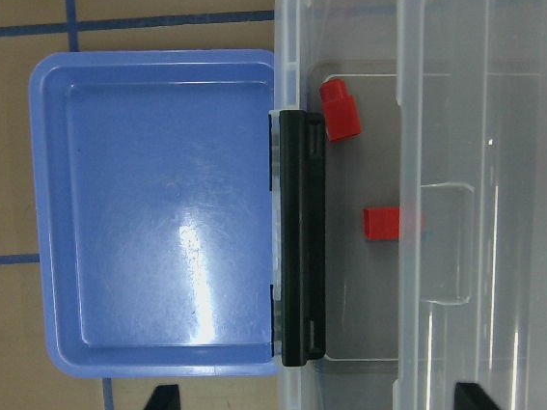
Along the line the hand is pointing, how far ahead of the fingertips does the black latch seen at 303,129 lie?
154 millimeters
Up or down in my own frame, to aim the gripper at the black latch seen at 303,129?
up
